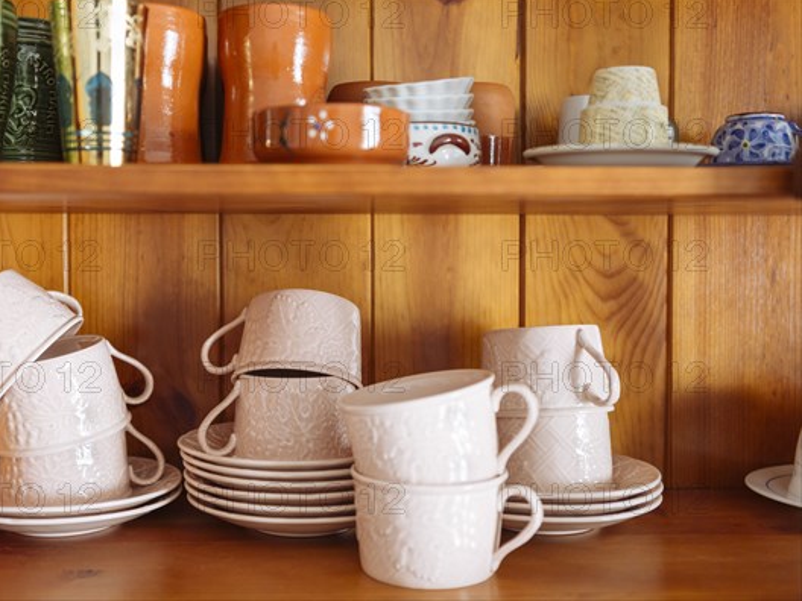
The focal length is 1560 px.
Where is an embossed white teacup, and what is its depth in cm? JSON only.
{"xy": [433, 427], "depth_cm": 93.6}
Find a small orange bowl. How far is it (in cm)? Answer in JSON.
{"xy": [331, 134], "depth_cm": 94.9}
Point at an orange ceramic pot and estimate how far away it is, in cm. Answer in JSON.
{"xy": [269, 66], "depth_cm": 101.8}
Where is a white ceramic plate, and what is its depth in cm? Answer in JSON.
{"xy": [59, 524], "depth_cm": 100.9}
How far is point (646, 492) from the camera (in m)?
1.035
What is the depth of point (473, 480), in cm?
95.0
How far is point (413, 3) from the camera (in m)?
1.128
